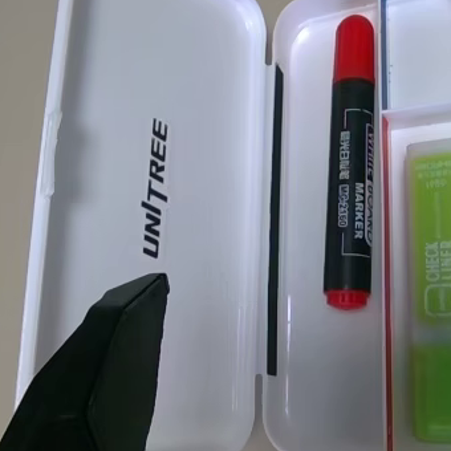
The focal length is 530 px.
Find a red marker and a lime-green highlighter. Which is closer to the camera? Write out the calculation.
Red marker: at (352, 113), depth: about 21.1 cm
Lime-green highlighter: at (450, 393), depth: about 17.9 cm
Depths: 17.9 < 21.1
Closer to the camera: lime-green highlighter
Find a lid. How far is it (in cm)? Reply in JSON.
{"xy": [161, 166], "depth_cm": 19.7}
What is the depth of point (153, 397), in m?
0.112
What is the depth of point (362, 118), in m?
0.211
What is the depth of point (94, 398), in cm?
8.2
